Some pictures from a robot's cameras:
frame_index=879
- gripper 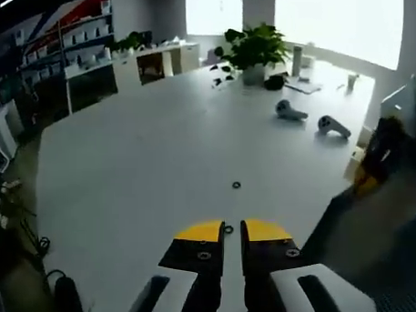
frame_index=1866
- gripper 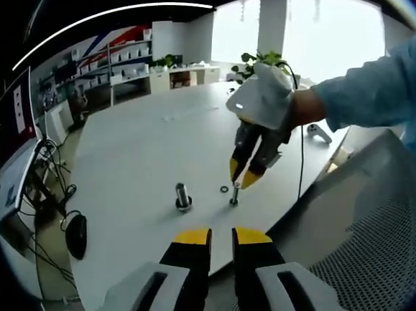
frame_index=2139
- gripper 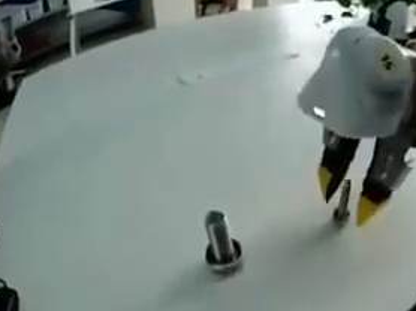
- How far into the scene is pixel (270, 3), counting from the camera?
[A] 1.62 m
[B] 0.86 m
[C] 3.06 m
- [C]
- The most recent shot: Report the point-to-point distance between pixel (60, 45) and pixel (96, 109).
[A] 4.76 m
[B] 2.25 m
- [A]
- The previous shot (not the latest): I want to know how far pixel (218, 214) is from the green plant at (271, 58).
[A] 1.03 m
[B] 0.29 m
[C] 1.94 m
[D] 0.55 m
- [A]
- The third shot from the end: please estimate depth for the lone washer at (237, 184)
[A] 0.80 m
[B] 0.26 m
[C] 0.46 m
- [C]
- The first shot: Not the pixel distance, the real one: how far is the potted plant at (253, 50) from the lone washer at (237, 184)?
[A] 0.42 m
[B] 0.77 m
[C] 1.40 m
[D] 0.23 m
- [B]
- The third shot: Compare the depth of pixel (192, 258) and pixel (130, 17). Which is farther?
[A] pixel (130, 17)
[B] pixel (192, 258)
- [A]
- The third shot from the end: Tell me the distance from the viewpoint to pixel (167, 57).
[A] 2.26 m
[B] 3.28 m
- [B]
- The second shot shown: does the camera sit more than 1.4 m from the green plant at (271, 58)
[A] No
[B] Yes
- [A]
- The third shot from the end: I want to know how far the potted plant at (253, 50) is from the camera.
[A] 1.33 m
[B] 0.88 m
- [B]
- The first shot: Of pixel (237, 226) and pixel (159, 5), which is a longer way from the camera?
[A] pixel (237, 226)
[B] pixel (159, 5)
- [B]
